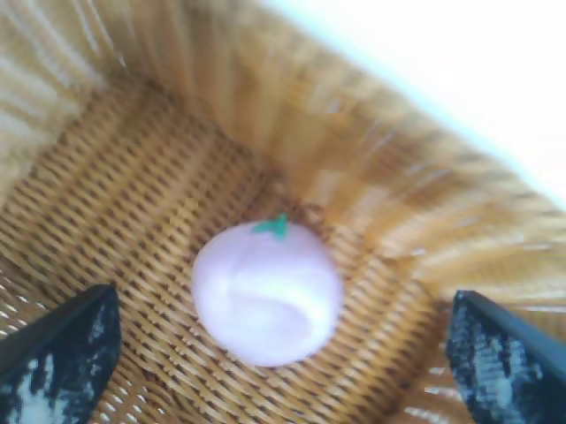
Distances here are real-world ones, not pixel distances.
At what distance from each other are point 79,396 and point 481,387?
0.297 feet

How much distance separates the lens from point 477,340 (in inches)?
4.22

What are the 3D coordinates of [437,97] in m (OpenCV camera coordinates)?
(0.081, -0.056, 0.246)

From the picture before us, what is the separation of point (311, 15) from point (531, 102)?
128mm

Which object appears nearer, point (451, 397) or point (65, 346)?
point (65, 346)

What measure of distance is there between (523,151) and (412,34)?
8.7 cm

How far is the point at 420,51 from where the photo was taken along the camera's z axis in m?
0.248

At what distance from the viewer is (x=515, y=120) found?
24.6 cm

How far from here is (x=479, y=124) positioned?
0.245m

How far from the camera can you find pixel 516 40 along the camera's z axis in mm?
252

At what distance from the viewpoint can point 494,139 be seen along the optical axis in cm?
24.5

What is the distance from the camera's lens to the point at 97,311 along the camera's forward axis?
106mm

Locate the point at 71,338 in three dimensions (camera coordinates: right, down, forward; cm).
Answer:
(-4.5, 2.8, 9.5)

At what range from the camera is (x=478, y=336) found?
107 millimetres

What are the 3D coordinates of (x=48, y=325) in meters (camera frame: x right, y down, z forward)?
(-0.048, 0.025, 0.093)

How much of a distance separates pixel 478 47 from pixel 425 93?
39 millimetres

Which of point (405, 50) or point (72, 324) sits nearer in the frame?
point (72, 324)

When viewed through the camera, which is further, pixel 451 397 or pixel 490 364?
pixel 451 397

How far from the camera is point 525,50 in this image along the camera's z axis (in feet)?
0.825

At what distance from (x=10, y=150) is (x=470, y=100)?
9.18 inches
